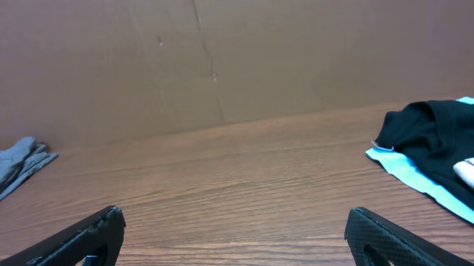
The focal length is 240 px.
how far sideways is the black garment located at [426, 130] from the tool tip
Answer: Roughly 0.295 metres to the right.
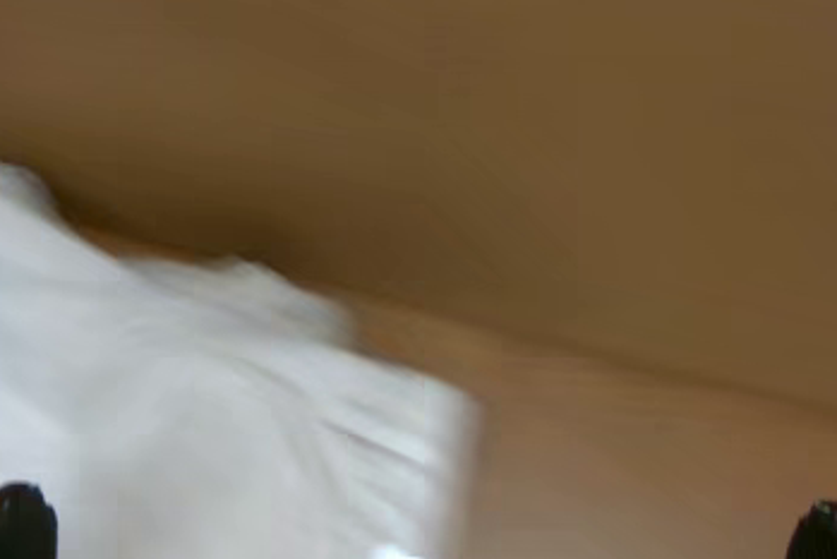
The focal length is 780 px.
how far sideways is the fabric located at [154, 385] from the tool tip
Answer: Roughly 0.121 metres to the left.
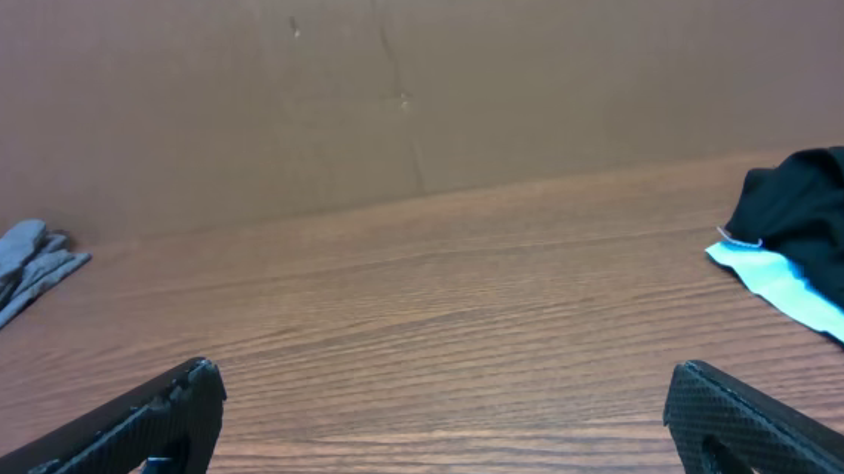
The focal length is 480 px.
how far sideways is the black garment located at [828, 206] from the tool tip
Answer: Roughly 0.295 metres to the right.
